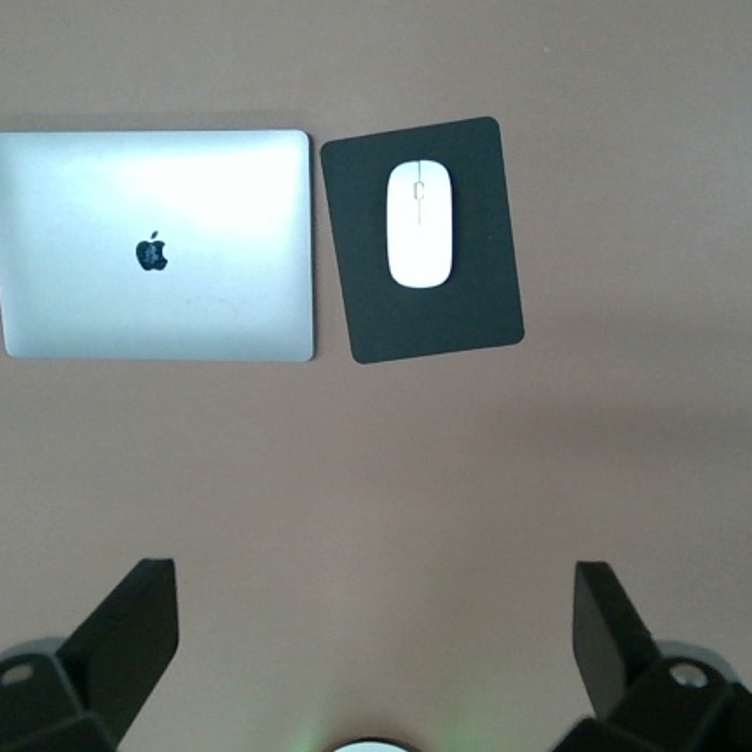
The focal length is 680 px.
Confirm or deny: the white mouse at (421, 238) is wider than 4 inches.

No

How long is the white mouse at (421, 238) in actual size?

4.4 inches

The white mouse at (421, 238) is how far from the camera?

24.2 inches

